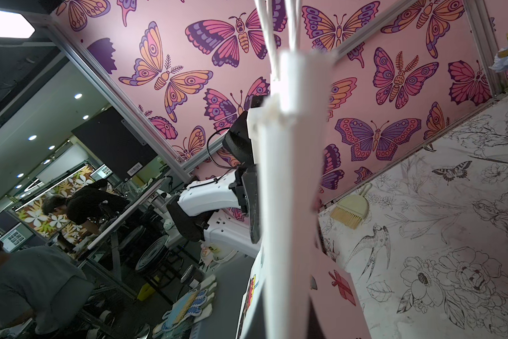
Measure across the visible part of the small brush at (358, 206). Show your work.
Physical size: about 9.2 cm
Endpoints: (347, 196), (367, 215)
Size in pixels = sqrt((367 - 347)^2 + (215 - 196)^2) = 28 px
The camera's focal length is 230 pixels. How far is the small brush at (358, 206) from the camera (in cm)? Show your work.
Distance from the camera = focal length * physical size / size in pixels = 230 * 9.2 / 28 = 75.6 cm
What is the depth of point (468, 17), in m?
0.673
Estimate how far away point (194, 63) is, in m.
0.692
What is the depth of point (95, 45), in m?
0.663
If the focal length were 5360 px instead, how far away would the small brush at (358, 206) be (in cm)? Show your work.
Distance from the camera = focal length * physical size / size in pixels = 5360 * 9.2 / 28 = 1761.1 cm
